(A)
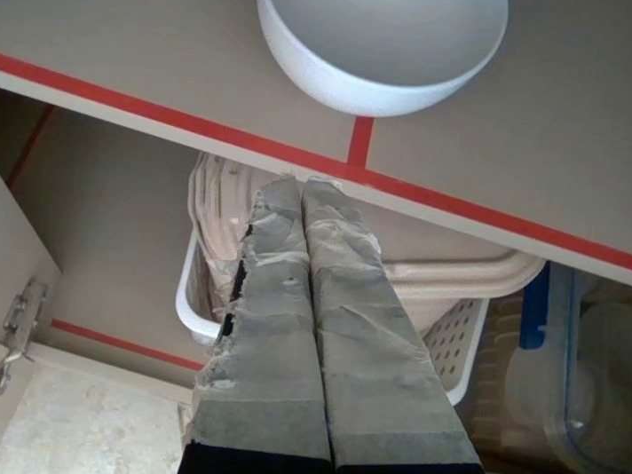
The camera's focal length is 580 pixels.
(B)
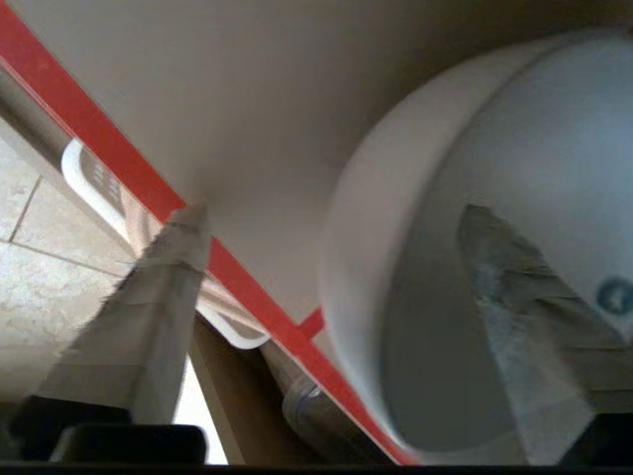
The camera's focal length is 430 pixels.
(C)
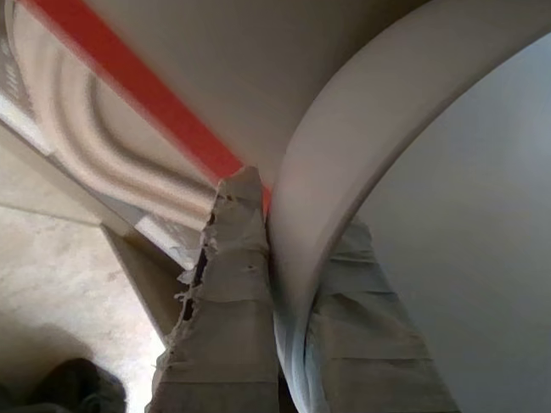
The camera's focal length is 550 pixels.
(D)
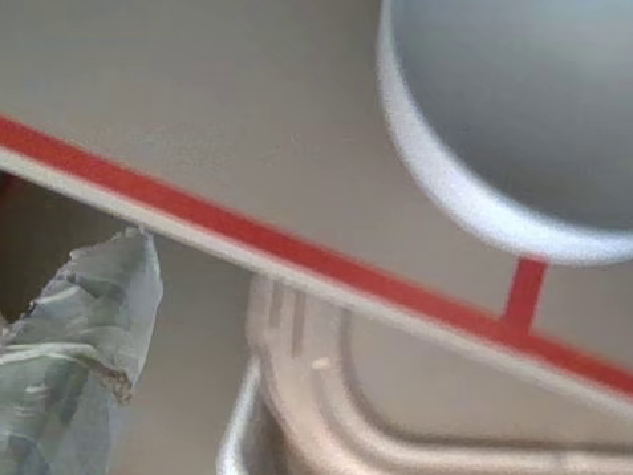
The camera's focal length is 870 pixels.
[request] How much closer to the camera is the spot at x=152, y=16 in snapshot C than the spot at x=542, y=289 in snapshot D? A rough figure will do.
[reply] 15 cm
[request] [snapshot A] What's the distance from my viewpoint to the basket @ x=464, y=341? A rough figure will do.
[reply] 53 cm
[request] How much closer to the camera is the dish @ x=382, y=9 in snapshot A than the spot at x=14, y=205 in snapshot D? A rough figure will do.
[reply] 40 cm
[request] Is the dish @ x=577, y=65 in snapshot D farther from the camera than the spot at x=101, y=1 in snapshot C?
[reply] yes
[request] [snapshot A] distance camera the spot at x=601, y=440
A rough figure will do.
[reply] 51 cm
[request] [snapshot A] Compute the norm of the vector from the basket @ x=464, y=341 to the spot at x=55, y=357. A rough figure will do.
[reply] 41 cm
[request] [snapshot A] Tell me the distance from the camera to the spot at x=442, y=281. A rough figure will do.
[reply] 39 cm
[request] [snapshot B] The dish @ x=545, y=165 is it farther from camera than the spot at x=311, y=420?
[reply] no
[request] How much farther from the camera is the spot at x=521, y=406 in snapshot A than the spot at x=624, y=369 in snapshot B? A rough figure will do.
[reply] 48 cm
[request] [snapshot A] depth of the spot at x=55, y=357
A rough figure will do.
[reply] 58 cm
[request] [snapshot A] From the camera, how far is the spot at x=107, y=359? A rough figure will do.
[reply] 62 cm
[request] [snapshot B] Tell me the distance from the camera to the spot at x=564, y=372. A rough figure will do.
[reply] 8 cm
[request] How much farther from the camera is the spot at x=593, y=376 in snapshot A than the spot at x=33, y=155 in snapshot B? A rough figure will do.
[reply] 11 cm
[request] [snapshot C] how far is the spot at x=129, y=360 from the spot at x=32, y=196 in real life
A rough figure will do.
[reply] 29 cm
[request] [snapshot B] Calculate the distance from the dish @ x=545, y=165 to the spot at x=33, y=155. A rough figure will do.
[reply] 46 cm
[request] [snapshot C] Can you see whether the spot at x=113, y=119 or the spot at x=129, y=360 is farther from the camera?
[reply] the spot at x=129, y=360
